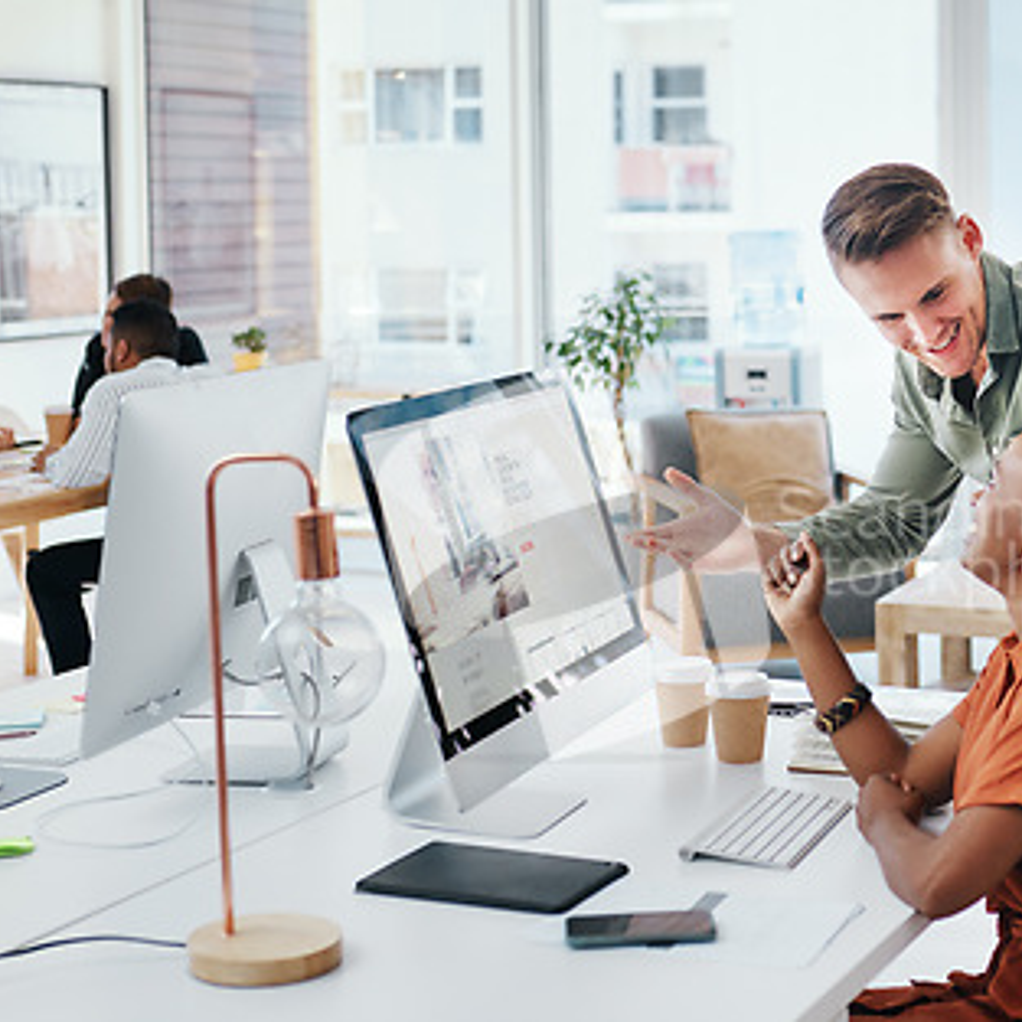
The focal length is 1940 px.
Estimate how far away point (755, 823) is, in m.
2.19
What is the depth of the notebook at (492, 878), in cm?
202.1
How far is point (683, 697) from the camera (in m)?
2.56
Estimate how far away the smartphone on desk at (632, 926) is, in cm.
184.6
